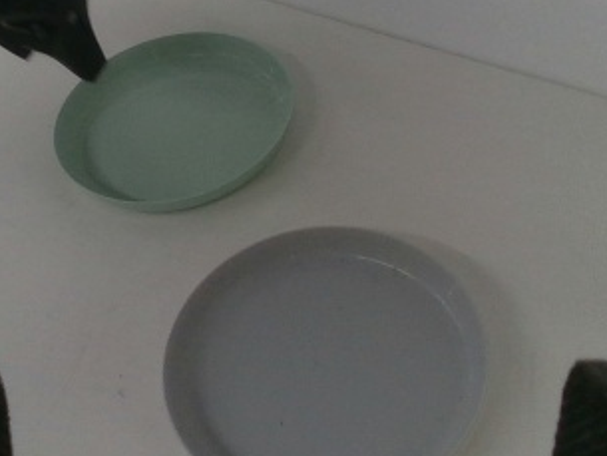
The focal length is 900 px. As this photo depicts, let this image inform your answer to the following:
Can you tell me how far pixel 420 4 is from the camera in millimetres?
692

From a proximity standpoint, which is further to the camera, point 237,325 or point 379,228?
point 379,228

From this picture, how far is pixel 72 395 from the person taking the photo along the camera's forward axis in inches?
21.05

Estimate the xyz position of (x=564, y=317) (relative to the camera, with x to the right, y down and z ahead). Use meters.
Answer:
(0.151, 0.052, 0.543)

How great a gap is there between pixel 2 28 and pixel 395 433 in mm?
365

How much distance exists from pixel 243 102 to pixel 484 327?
0.262m

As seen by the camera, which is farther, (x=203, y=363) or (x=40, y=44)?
(x=40, y=44)

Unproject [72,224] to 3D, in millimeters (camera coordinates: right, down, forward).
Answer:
(-163, -3, 626)

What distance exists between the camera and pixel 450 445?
484 millimetres

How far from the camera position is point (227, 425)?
1.671ft

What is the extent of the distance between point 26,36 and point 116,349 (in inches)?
8.71

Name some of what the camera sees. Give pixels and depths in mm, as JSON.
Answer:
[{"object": "grey bowl", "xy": [325, 369], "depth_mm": 528}]

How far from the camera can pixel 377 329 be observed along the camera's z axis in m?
0.543

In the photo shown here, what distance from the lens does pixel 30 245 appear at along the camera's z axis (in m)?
0.617

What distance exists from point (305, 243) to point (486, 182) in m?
0.133

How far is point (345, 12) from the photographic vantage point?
29.23 inches

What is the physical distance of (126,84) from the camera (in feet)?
2.335

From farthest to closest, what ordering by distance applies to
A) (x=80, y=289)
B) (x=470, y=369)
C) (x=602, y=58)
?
(x=602, y=58)
(x=80, y=289)
(x=470, y=369)
